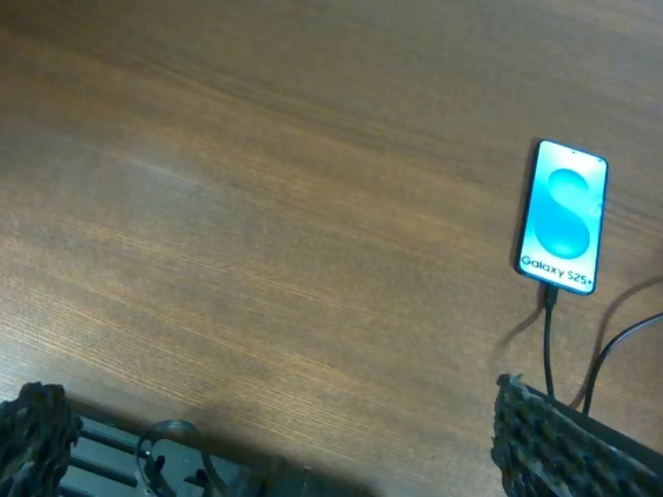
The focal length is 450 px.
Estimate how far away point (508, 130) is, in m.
0.480
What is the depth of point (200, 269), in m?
0.398
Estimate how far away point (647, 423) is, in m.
0.391
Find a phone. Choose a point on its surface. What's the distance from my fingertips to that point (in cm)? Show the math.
Where the fingertips would meet: at (282, 408), depth ≈ 9.5 cm
Phone: at (560, 235), depth ≈ 43.4 cm
Forward = object depth - fingertip depth = 43.4 - 9.5 = 33.9 cm
Right of the fingertips ≈ 26.7 cm
Down from the fingertips ≈ -4.7 cm
Total distance = √(forward² + right² + down²) = √(33.9² + 26.7² + (-4.7)²) = 43.4 cm
